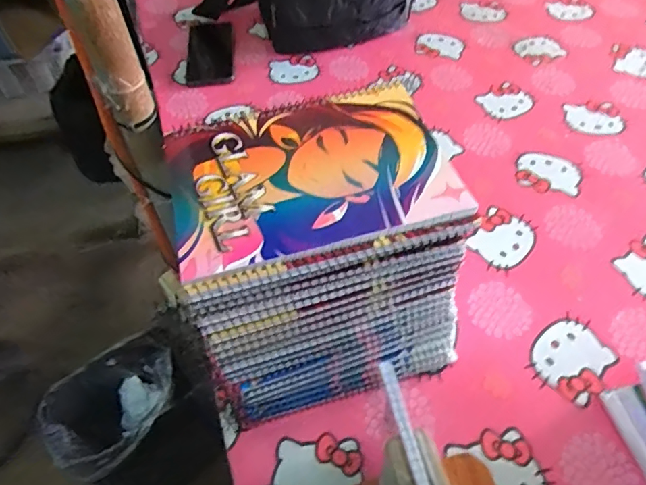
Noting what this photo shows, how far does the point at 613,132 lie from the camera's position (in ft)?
2.301

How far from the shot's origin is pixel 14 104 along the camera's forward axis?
5.923 ft

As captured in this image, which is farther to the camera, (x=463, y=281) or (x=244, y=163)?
(x=463, y=281)

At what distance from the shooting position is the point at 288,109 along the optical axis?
0.416 m

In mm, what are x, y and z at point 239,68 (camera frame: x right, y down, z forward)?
(-133, -280, 822)

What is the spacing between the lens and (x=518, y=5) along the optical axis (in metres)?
0.917

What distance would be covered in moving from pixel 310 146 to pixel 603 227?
40.9cm

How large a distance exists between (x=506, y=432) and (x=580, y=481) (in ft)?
0.225

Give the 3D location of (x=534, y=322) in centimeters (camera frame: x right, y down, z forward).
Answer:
(22.2, 8.4, 53.1)

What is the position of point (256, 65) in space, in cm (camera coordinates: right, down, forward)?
(-10.7, -28.7, 82.8)

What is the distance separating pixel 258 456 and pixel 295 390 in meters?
0.069

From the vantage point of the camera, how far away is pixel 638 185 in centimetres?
63.8

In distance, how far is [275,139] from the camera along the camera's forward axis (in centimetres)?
39.6

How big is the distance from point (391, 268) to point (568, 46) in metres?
0.680

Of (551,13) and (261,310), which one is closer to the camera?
(261,310)

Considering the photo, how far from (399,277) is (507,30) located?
0.687 meters

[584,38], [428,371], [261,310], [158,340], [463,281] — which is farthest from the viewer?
[158,340]

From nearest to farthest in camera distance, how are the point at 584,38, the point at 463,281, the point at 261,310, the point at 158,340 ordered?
the point at 261,310 < the point at 463,281 < the point at 584,38 < the point at 158,340

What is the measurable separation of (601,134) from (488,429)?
0.460 meters

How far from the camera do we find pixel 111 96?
2.321ft

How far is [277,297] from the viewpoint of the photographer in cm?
35.3

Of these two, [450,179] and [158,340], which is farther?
[158,340]

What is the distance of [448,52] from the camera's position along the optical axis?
836mm
